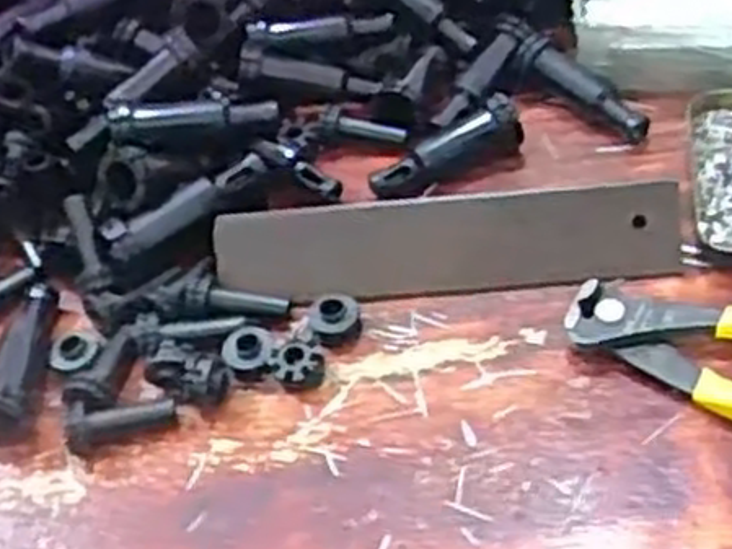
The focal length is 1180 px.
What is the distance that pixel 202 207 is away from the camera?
464 mm

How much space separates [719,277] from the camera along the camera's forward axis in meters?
0.434

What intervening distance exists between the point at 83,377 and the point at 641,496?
203 mm

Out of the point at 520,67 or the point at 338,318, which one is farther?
the point at 520,67

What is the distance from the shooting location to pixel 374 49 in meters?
0.534

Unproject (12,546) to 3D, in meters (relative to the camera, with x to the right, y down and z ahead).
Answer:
(-0.118, 0.091, 0.411)

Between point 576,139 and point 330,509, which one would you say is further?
point 576,139

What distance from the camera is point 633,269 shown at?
0.439m

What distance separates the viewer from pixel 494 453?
1.309 ft

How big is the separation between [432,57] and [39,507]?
250mm

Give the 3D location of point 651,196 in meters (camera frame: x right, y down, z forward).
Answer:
(0.108, -0.030, 0.439)

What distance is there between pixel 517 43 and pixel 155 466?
0.783 feet

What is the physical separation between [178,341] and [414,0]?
191 mm

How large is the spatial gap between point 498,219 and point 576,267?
0.119 feet

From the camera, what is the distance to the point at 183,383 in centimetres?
42.3

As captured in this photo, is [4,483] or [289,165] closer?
[4,483]

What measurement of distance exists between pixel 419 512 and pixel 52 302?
17.5 centimetres

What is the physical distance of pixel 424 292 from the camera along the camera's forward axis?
455 millimetres

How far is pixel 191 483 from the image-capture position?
1.355 feet

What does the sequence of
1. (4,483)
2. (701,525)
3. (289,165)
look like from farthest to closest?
(289,165)
(4,483)
(701,525)

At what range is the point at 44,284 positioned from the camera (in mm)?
476

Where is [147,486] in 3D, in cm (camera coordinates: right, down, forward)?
(-7.4, 7.2, 41.5)

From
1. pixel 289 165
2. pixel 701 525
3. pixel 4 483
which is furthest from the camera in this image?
pixel 289 165
